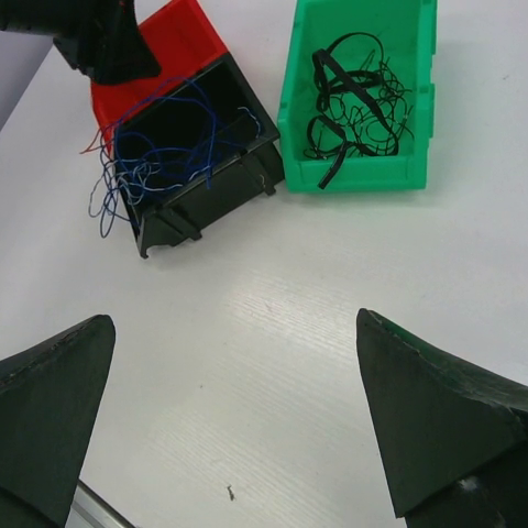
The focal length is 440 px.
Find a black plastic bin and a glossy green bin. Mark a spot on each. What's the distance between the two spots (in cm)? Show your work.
Black plastic bin: pixel (250, 169), depth ≈ 40.2 cm
Glossy green bin: pixel (404, 24), depth ≈ 39.8 cm
Gap across the image ≈ 19.6 cm
Depth gap = 40.2 − 39.8 = 0.4 cm
Total distance = √(gap across the image² + depth gap²) = √(19.6² + 0.4²) = 19.6 cm
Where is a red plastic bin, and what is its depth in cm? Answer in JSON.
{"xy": [178, 33], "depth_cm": 50.2}
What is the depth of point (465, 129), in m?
0.39
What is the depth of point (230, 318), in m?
0.41
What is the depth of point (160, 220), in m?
0.41
